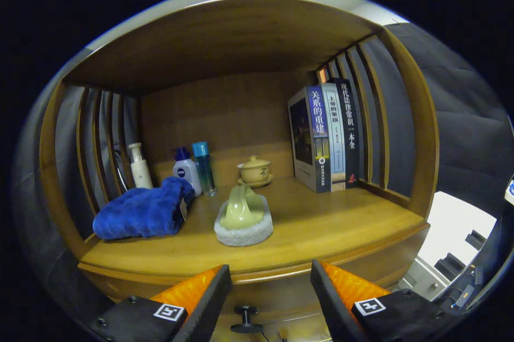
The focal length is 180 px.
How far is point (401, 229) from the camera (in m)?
0.18
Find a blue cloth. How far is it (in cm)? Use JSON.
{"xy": [143, 214], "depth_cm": 21.4}
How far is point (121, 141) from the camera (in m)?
0.31
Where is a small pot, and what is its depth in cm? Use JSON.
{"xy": [254, 170], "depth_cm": 41.0}
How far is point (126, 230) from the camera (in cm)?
20.6
